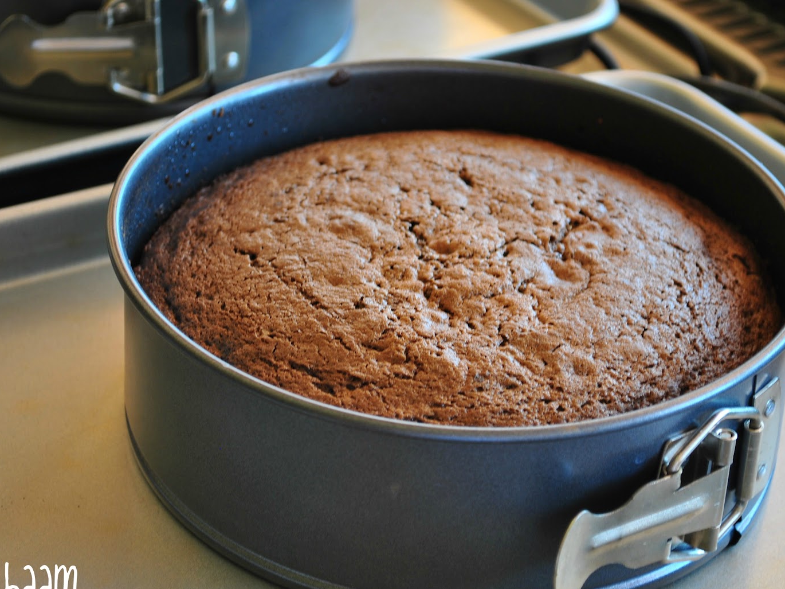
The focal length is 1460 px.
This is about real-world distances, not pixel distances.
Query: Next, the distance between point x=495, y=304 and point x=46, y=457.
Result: 168 millimeters
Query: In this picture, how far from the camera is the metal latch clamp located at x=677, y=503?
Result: 437 millimeters
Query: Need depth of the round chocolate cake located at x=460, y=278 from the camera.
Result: 506 millimeters
